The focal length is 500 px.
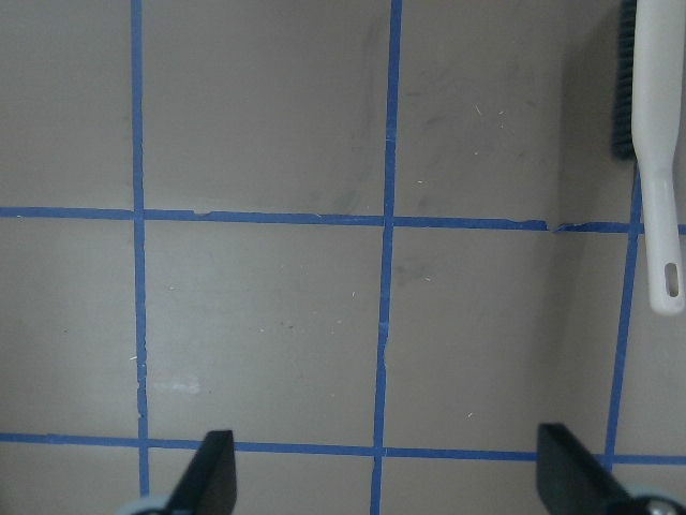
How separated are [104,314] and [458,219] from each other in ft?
1.198

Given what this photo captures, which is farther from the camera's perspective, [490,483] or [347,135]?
[490,483]

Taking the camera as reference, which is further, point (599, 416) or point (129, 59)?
point (599, 416)

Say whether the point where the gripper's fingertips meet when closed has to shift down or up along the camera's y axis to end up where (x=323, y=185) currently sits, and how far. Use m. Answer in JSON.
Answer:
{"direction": "up", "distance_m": 0.129}

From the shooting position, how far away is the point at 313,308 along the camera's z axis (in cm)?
49.7

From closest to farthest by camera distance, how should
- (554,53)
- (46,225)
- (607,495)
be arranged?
(607,495) → (554,53) → (46,225)

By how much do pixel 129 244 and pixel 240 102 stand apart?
0.177 metres

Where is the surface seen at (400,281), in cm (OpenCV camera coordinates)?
(5.5, 2.2, 49.2)

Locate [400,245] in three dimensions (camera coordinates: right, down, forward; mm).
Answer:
(55, -14, 487)

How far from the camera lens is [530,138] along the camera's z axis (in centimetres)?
47.0

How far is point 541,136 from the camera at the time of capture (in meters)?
0.470

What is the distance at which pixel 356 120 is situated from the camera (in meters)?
0.471

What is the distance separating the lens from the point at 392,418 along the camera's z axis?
512 mm

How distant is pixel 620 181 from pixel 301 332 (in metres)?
0.341

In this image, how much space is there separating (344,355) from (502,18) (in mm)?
353

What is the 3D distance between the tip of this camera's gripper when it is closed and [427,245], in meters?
0.340

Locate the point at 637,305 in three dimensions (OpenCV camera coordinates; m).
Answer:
(0.290, 0.045, 0.491)

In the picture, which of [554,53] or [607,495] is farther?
[554,53]

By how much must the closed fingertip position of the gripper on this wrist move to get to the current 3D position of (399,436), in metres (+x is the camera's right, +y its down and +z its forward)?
(0.045, 0.125, 0.354)

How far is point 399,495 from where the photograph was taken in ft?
1.718

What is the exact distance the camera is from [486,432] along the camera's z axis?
51.2 cm

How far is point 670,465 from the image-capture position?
514 mm

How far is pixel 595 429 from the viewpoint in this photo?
0.510 m

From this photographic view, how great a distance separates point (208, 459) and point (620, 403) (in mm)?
502

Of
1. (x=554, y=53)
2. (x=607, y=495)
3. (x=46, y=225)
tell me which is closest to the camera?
(x=607, y=495)

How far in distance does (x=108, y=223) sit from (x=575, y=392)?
0.496 m

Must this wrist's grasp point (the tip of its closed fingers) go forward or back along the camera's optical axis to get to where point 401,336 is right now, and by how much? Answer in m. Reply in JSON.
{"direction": "forward", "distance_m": 0.339}
